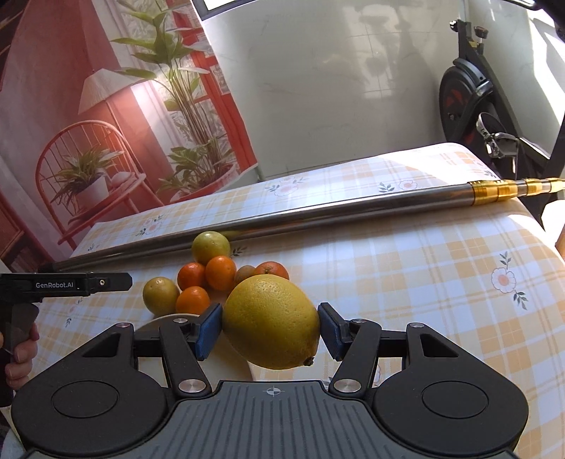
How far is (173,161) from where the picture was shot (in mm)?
983

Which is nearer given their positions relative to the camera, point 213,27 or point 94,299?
point 94,299

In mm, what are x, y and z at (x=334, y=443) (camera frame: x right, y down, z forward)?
(12, 38, 40)

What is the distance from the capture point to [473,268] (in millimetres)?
199

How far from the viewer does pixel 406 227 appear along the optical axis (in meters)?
0.267

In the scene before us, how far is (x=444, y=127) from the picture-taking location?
0.942 meters

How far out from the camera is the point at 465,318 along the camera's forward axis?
0.565 feet

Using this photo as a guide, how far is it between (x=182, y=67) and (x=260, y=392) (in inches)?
44.09

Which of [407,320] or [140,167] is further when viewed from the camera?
[140,167]

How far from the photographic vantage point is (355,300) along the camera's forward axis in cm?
22.9

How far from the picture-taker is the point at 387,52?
90.0 cm

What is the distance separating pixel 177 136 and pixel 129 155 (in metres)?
0.207

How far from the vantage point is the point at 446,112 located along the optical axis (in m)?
0.858

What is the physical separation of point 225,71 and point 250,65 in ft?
0.420

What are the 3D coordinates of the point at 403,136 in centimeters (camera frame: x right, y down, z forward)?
(70.6, -58.8, 118.6)

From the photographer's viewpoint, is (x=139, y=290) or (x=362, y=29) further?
(x=362, y=29)

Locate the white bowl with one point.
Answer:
(155, 323)

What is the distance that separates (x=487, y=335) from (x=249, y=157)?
3.840 ft
